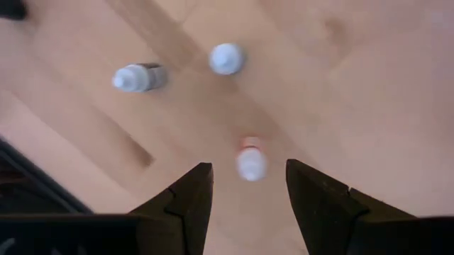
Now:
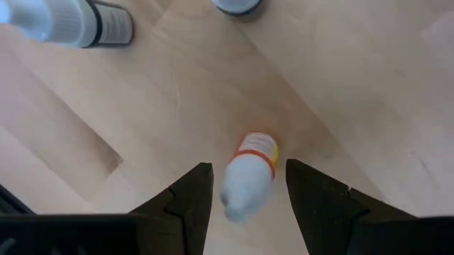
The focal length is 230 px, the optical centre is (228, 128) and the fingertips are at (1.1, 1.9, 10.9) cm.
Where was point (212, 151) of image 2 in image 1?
[216, 150]
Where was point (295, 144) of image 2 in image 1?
[270, 141]
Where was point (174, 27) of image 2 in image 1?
[190, 76]
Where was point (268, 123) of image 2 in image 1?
[250, 130]
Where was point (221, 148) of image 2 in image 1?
[222, 148]
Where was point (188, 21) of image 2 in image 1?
[197, 73]
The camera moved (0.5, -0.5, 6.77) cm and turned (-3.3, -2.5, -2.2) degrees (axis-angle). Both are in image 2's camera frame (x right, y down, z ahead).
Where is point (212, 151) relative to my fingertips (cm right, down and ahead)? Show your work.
Same point in image 1: (216, 150)
Lens distortion: small
Corrected for the turn = (216, 150) rotated by (3.3, 2.5, 2.2) degrees = (225, 136)
Shift in y = 136 - 151 = -15 px
Pixels from centre = 136 - 128 = 8 px
Depth = (focal length * move down - pixels from centre * move ahead) / shift = (230 * (-0.5) - 8 * 6.77) / (-15) = (-115 - 54.16) / (-15) = -169.16 / (-15) = 11.3 cm
Right of the camera = (x - centre x) * depth / focal length = (212 - 228) * 11.3 / 230 = -0.8 cm
Down from the camera = (y - centre y) * depth / focal length = (151 - 128) * 11.3 / 230 = 1.1 cm
Offset = (right, down, depth) - fingertips = (-0.8, 1.1, 11.3) - (1.1, 1.9, 10.9) = (-1.9, -0.8, 0.4) cm
Between the fingers? maybe
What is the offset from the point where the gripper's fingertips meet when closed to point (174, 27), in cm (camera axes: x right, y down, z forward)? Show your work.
Same point in image 1: (190, 76)
Lens distortion: small
Corrected for the turn = (190, 76) rotated by (3.3, 2.5, 2.2) degrees = (202, 61)
Shift in y = 61 - 27 = 34 px
Pixels from centre = 61 - 128 = -67 px
Depth = (focal length * move down - pixels from centre * move ahead) / shift = (230 * (-0.5) - (-67) * 6.77) / 34 = (-115 - (-453.59)) / 34 = 338.59 / 34 = 10.0 cm
Right of the camera = (x - centre x) * depth / focal length = (174 - 228) * 10.0 / 230 = -2.3 cm
Down from the camera = (y - centre y) * depth / focal length = (27 - 128) * 10.0 / 230 = -4.4 cm
Offset = (right, down, depth) - fingertips = (-2.3, -4.4, 10.0) - (1.1, 1.9, 10.9) = (-3.4, -6.3, -0.9) cm
Between the fingers? no
